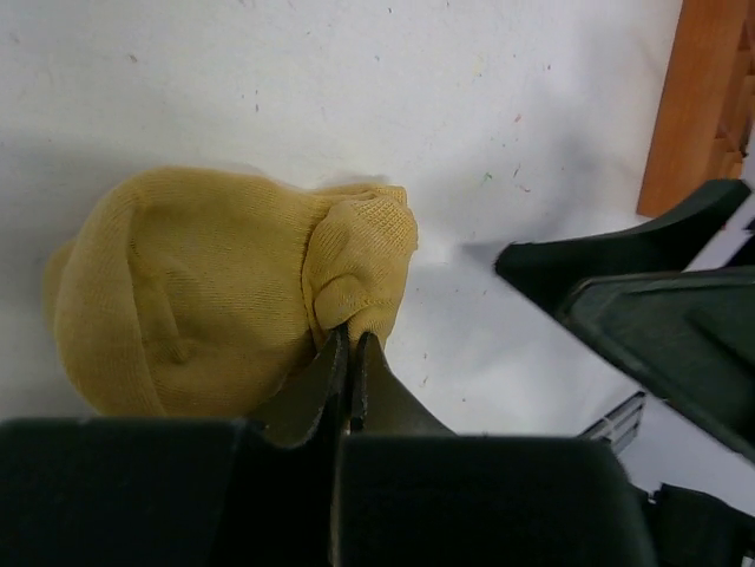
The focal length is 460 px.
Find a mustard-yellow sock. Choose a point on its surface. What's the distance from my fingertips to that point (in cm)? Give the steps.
Where the fingertips would meet: at (357, 341), depth ≈ 14.9 cm
Mustard-yellow sock: at (203, 282), depth ≈ 11.8 cm
Forward = object depth - fingertip depth = 11.8 - 14.9 = -3.1 cm
Right of the fingertips ≈ -3.8 cm
Down from the fingertips ≈ -1.9 cm
Total distance = sqrt(forward^2 + right^2 + down^2) = sqrt((-3.1)^2 + (-3.8)^2 + (-1.9)^2) = 5.3 cm
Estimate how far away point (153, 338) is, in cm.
11.2
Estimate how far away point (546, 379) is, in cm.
36.6
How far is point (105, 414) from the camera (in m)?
0.104
